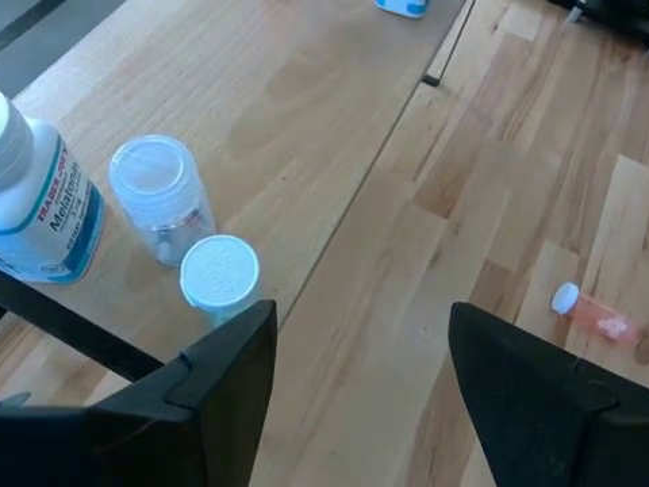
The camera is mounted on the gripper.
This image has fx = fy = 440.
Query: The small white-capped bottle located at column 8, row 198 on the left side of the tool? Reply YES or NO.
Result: YES
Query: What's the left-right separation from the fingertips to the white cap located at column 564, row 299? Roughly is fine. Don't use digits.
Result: nineteen centimetres to the right
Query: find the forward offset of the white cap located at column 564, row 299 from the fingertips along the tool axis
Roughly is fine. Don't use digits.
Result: twenty-three centimetres
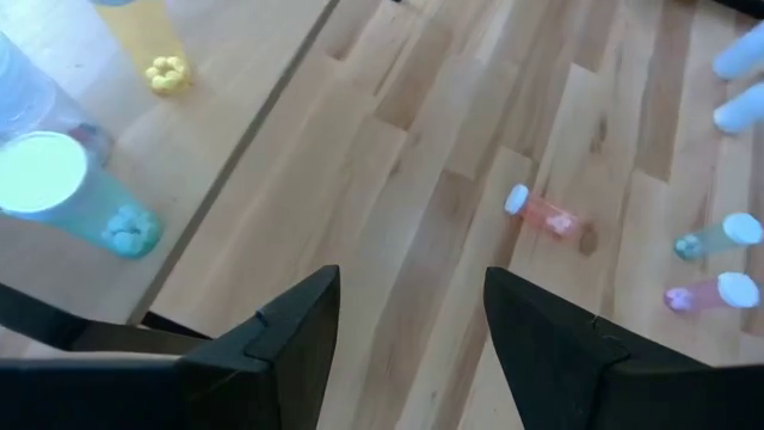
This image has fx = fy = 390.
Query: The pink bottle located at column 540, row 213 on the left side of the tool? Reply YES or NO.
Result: NO
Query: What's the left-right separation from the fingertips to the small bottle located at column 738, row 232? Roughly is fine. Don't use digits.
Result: twenty-eight centimetres to the right
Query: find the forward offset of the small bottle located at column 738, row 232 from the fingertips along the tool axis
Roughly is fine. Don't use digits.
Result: twenty centimetres
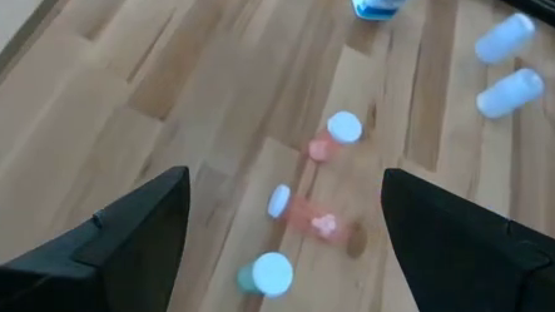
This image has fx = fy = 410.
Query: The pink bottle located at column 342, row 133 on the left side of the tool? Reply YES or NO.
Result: NO
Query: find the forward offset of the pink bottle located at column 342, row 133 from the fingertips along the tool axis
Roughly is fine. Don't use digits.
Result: twenty-one centimetres
